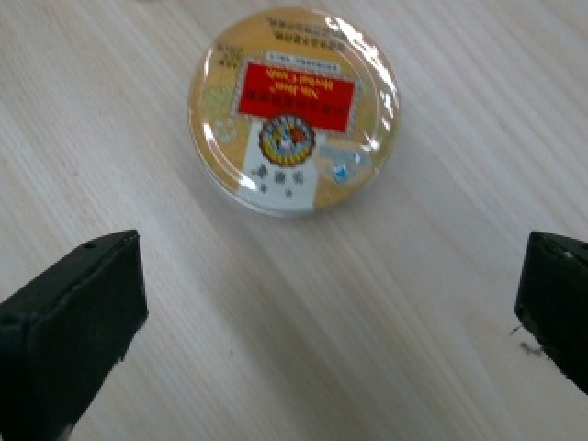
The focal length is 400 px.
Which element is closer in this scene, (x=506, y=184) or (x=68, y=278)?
(x=68, y=278)

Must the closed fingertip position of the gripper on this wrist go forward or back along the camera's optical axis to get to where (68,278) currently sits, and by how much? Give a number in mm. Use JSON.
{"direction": "back", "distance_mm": 43}

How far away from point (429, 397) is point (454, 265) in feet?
0.16

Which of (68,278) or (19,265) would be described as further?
(19,265)

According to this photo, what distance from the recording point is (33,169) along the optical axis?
0.15 meters

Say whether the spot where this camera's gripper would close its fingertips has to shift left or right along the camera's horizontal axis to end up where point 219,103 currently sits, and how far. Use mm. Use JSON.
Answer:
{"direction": "left", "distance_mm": 34}

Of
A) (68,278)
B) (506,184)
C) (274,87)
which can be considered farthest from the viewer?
(506,184)

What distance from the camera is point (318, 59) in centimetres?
13.3

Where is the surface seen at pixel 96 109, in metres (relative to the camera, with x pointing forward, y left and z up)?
(0.155, 0.077, 0.043)

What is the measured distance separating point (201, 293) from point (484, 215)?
4.34 inches

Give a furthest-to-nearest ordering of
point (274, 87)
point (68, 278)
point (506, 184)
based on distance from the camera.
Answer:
point (506, 184), point (274, 87), point (68, 278)

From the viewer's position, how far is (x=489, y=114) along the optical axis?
154 mm

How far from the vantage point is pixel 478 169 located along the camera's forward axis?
152 millimetres

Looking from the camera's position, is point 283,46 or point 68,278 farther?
point 283,46

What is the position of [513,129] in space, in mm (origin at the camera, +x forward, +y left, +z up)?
(154, -85, 35)

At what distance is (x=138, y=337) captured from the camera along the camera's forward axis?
0.15m

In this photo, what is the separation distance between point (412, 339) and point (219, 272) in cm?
7.5

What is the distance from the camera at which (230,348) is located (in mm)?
146

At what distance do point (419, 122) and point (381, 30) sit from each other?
40 millimetres

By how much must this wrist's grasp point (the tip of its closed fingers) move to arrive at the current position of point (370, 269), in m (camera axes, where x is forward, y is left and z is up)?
(0.036, -0.019, -0.012)

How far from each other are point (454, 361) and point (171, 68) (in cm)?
15.4

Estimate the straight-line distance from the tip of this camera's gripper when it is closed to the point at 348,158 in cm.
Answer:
3.3

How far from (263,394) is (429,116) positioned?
0.399 ft

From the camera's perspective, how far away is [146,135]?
0.504ft

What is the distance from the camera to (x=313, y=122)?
13.1cm

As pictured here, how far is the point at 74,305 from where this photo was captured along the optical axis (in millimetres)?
66

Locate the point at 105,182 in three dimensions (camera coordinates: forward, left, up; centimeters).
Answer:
(15.2, 7.2, 1.4)
